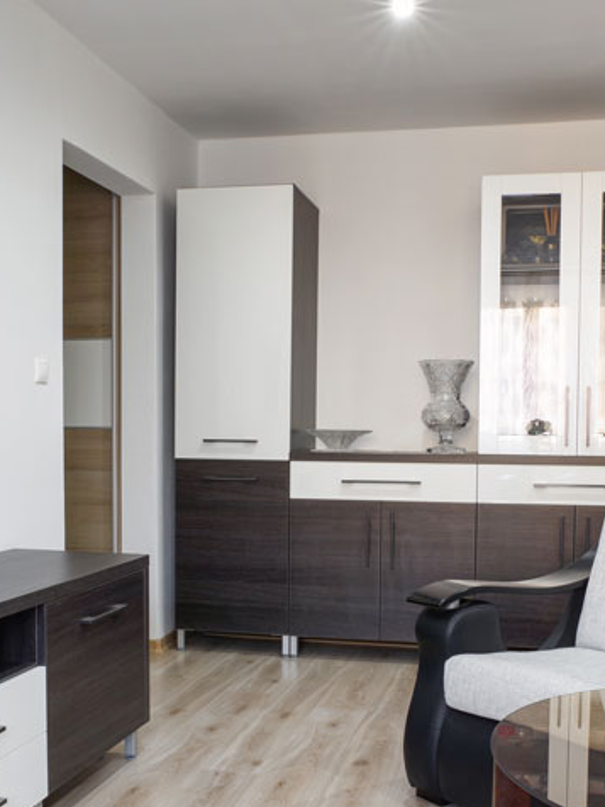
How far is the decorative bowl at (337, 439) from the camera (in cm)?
436.3
